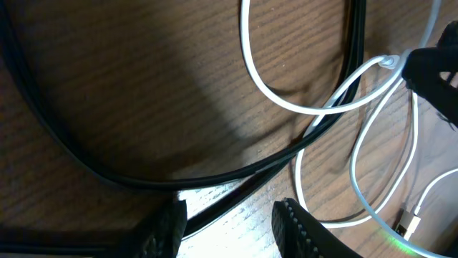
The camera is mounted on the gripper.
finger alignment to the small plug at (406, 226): right: 153 millimetres / down: 92 millimetres
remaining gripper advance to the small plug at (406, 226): 72 millimetres
